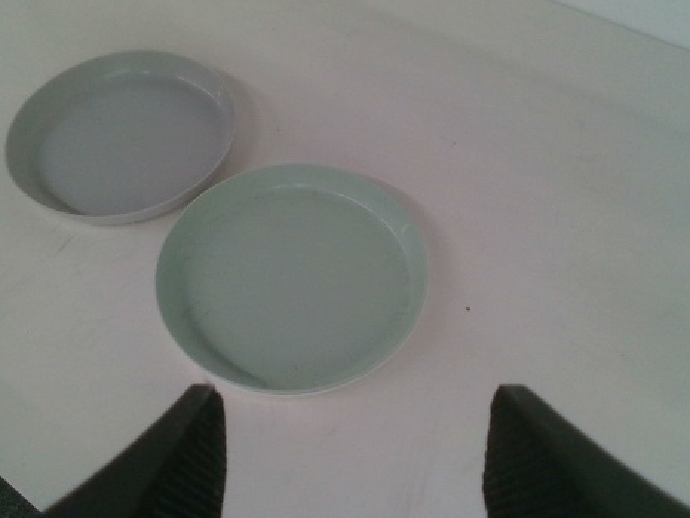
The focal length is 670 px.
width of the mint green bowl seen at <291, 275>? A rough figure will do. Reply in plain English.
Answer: In reality, the mint green bowl seen at <291, 275> is 18 centimetres wide.
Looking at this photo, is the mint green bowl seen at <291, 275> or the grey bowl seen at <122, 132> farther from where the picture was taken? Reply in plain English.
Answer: When the mint green bowl seen at <291, 275> and the grey bowl seen at <122, 132> are compared by camera distance, the farther is the grey bowl.
